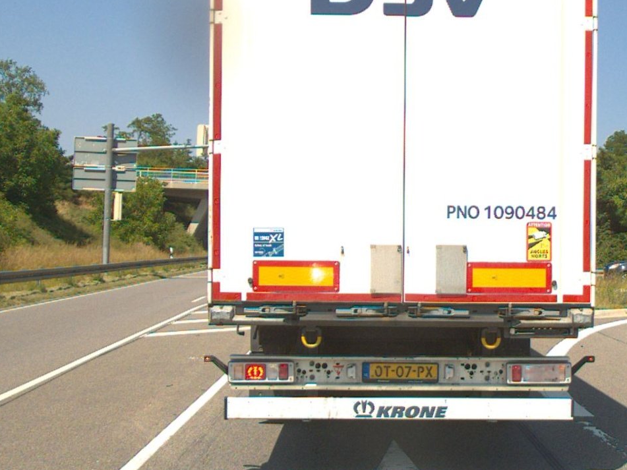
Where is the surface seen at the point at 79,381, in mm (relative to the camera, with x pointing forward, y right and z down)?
(12227, -2625, 1575)

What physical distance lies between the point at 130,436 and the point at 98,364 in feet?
17.9

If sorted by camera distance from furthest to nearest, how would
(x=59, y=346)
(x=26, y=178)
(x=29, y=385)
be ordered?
(x=26, y=178) → (x=59, y=346) → (x=29, y=385)

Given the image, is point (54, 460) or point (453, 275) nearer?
point (453, 275)

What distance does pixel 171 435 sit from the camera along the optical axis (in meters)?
8.87

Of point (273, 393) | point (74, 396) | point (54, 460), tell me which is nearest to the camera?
point (54, 460)

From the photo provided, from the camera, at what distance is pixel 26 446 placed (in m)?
8.49

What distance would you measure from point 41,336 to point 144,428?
375 inches

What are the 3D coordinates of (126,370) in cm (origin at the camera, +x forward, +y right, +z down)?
(1340, -231, 160)

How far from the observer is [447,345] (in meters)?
10.1

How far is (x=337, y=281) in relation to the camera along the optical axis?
6.96 metres

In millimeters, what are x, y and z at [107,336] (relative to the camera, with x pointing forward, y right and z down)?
(18309, -3471, 1631)

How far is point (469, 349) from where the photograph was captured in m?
9.41

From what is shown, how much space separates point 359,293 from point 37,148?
68.0 metres

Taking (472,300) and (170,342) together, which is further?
(170,342)

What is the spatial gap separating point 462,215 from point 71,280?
98.8 feet

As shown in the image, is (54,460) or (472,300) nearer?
(472,300)

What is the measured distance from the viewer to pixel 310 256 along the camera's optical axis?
7301mm

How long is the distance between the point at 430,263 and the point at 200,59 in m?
2.02

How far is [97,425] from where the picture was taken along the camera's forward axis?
937 cm

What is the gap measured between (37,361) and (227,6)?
333 inches

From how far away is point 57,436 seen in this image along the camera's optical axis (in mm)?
8804

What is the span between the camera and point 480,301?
690 centimetres
